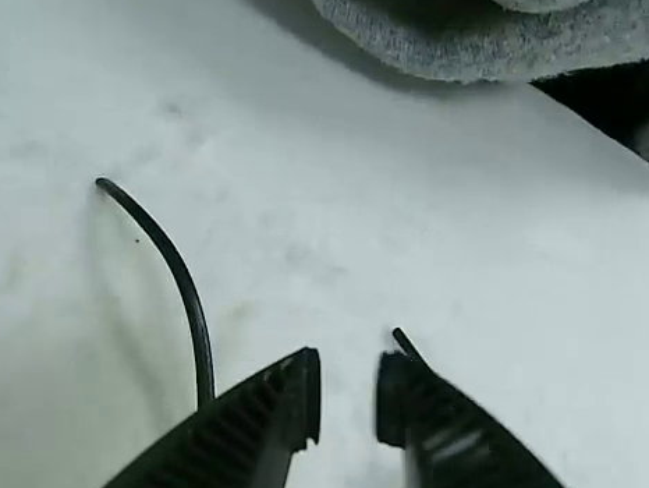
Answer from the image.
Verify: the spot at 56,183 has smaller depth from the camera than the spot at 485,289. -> yes
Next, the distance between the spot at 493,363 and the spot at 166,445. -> ~7.6 in
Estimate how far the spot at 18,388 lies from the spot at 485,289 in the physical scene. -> ~7.7 in
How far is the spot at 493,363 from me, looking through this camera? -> ~10.4 in
